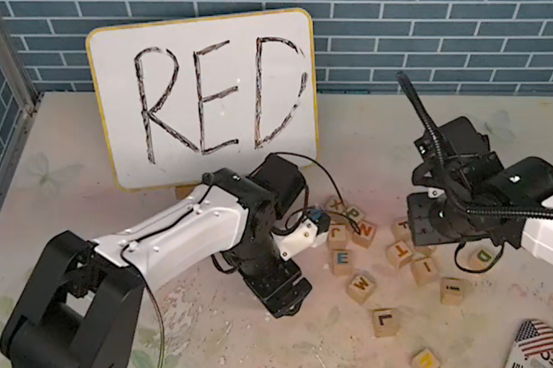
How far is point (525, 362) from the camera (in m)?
0.857
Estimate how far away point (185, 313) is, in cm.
93.8
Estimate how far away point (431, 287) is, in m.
0.969
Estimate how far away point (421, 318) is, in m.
0.933
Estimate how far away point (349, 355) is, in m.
0.897
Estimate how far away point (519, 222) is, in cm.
57.2
